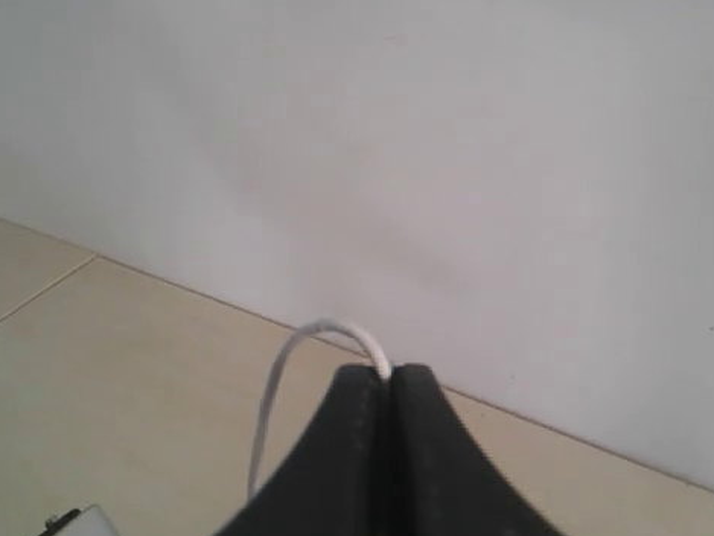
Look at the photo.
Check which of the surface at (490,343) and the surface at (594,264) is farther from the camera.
the surface at (490,343)
